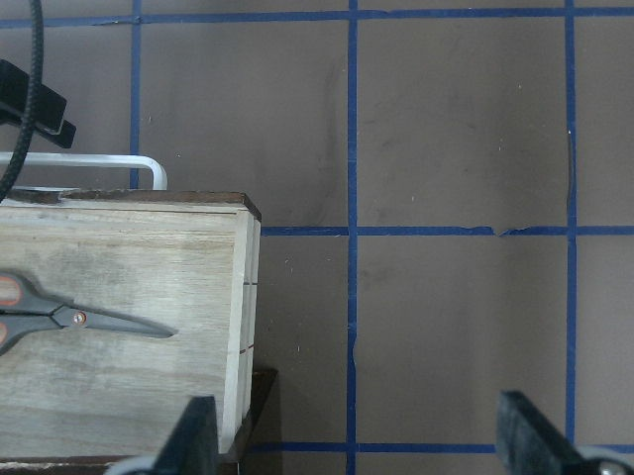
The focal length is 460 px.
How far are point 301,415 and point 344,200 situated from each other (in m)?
0.242

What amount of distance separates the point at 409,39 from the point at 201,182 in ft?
0.912

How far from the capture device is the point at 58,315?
0.390 metres

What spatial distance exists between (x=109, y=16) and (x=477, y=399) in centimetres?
59.0

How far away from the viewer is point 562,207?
499 mm

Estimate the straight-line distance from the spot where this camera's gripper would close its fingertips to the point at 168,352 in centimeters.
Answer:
27.0

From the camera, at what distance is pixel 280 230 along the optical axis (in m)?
0.509

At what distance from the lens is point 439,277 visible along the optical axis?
50.3 centimetres

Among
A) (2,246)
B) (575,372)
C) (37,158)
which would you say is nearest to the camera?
(37,158)

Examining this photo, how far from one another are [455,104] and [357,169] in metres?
0.128

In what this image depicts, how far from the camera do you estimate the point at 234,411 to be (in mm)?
333

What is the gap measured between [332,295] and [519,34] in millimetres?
351

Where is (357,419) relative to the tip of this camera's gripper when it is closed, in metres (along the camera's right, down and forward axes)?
(0.030, 0.140, 0.345)

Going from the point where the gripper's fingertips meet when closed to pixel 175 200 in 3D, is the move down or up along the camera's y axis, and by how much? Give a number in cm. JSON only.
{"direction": "up", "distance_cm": 8.6}

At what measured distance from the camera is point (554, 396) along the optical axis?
0.499 metres

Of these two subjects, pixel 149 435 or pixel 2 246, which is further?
pixel 2 246

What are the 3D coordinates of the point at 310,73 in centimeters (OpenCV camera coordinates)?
(-0.9, -18.3, 50.7)

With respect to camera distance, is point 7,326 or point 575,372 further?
point 575,372

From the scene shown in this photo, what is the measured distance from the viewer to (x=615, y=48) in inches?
19.57

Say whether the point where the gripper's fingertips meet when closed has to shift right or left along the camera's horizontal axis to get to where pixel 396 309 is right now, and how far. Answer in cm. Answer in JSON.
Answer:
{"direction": "right", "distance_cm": 7.4}

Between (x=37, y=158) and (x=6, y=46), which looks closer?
(x=37, y=158)

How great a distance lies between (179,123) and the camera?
51.2cm

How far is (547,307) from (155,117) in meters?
0.480

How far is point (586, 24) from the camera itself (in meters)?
0.498

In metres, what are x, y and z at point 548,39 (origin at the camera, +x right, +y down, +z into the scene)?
(0.250, -0.218, 0.499)

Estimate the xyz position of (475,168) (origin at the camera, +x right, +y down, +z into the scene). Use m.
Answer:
(0.172, -0.077, 0.502)

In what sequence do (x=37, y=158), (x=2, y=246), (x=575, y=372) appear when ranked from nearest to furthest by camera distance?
(x=37, y=158)
(x=2, y=246)
(x=575, y=372)
